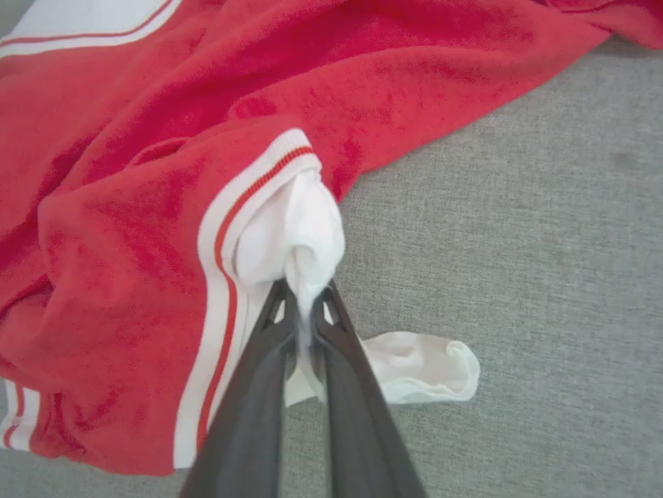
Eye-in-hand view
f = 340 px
The z-distance from the camera to the spot at pixel [326, 176] is 143 millimetres.
The z-distance from the camera to the spot at pixel [121, 342] is 130 millimetres.
The z-distance from the camera to the spot at pixel [220, 121] is 144 millimetres.
The z-distance from the camera to the spot at pixel [5, 66] is 161 millimetres.
The z-distance from the camera to the spot at pixel [560, 272] is 143 millimetres.
